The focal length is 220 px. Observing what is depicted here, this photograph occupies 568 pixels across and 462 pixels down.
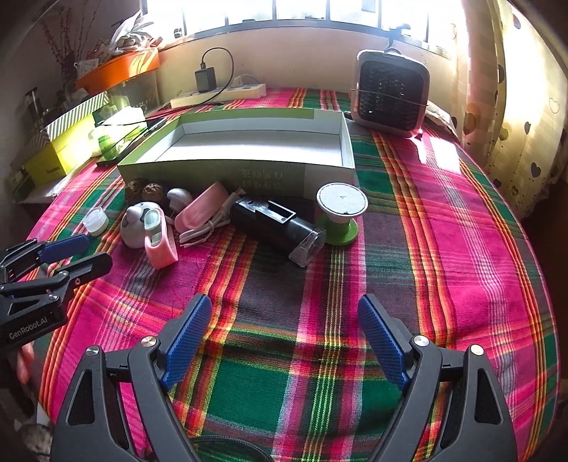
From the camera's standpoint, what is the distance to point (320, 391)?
90 mm

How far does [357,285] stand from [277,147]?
0.614 ft

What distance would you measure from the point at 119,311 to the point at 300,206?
0.163 m

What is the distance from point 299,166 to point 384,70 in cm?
22.8

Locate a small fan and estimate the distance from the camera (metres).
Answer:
(390, 92), 0.231 metres

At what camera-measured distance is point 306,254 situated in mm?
130

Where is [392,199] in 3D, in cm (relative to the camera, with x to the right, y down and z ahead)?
(10.2, -3.6, 18.3)

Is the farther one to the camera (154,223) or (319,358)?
(154,223)

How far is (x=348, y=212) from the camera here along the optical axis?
0.424ft

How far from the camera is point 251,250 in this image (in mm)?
151

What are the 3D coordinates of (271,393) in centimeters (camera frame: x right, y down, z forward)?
(-0.5, 7.8, 9.0)

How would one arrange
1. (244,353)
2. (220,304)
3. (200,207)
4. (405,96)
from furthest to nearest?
(405,96), (200,207), (220,304), (244,353)

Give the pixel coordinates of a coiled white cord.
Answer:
[204,230]

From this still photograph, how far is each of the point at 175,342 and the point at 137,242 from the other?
0.115 metres

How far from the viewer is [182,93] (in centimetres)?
48.3

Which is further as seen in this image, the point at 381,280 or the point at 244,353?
the point at 381,280

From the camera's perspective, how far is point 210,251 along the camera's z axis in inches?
5.87

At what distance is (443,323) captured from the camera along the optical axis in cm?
10.5

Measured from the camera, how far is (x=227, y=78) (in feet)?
1.629
